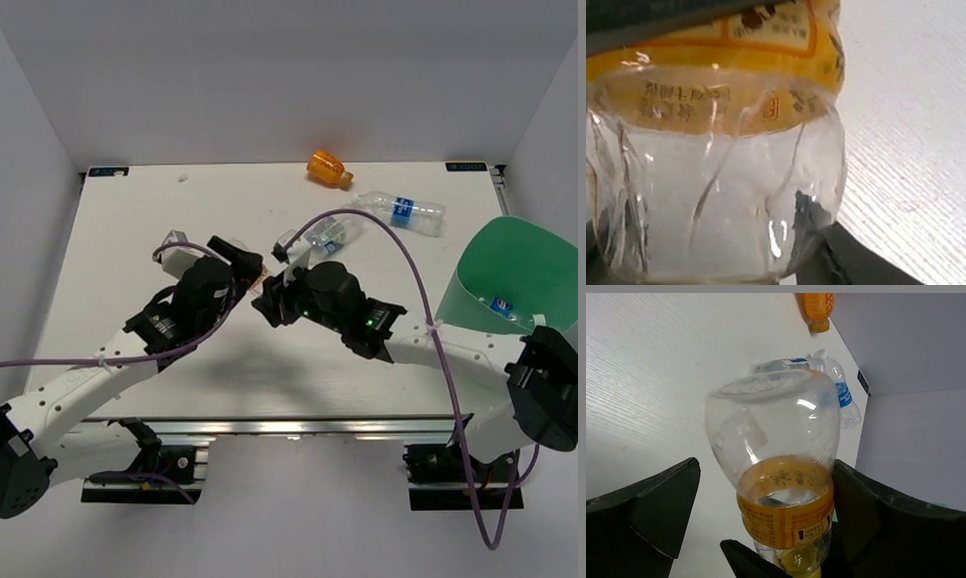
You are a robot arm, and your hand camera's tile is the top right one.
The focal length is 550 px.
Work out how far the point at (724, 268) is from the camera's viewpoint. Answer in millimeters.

90 mm

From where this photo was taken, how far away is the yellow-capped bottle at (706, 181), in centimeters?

8.9 cm

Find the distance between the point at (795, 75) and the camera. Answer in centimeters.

9.4 cm

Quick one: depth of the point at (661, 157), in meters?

0.088 m

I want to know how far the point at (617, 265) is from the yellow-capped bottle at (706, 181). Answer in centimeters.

2.1 cm

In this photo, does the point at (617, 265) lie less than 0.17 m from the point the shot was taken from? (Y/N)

Y

